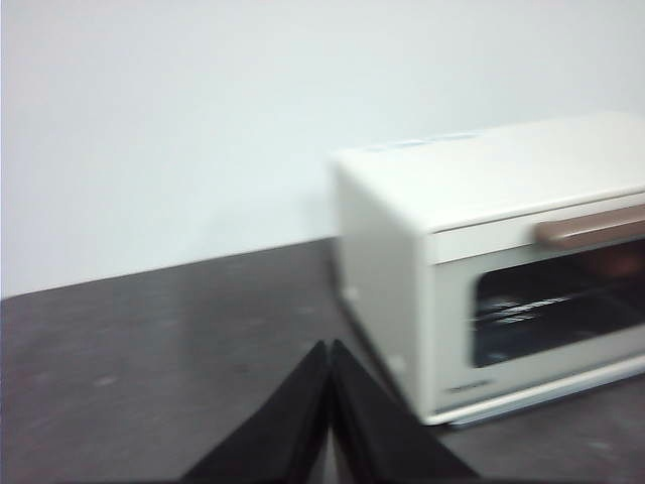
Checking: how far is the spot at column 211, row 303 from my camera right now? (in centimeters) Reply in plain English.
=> The distance between the lens and the spot at column 211, row 303 is 62.2 cm.
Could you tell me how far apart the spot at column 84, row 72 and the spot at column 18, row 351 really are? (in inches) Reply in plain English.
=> The distance separating the spot at column 84, row 72 and the spot at column 18, row 351 is roughly 14.1 in.
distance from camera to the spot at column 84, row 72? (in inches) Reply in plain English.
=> In this image, the depth of the spot at column 84, row 72 is roughly 23.4 in.
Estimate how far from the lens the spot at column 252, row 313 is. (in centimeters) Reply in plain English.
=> In this image, the depth of the spot at column 252, row 313 is roughly 59.2 cm.
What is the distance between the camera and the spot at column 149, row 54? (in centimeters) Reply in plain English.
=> The estimated depth of the spot at column 149, row 54 from the camera is 60.6 cm.
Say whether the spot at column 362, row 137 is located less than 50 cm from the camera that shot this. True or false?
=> false
